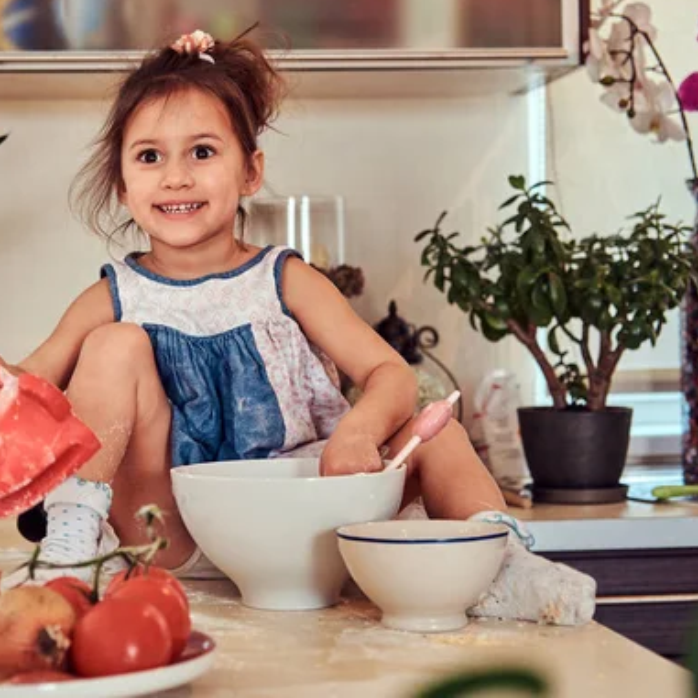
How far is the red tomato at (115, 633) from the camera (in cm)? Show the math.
Edges: (71, 640), (172, 640)
Real span ≈ 6.0 cm
Apparent span = 172 - 71 = 101 px
Focal length ≈ 1470 px
Distance from the camera = focal length · real span / apparent span = 1470 · 6.0 / 101 = 87.3 cm
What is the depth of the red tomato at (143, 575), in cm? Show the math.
Edges: (105, 590), (187, 596)
Real span ≈ 5.5 cm
Apparent span = √((187 - 105)² + (596 - 590)²) = 82 px
Distance from the camera = focal length · real span / apparent span = 1470 · 5.5 / 82 = 98.6 cm
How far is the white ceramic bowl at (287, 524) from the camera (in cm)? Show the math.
Edges: (172, 489), (404, 489)
Real span ≈ 19.2 cm
Apparent span = 404 - 172 = 232 px
Distance from the camera = focal length · real span / apparent span = 1470 · 19.2 / 232 = 121.7 cm
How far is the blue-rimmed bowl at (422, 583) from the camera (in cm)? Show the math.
Edges: (338, 548), (507, 548)
Real span ≈ 12.9 cm
Apparent span = 507 - 338 = 169 px
Distance from the camera = focal length · real span / apparent span = 1470 · 12.9 / 169 = 112.2 cm
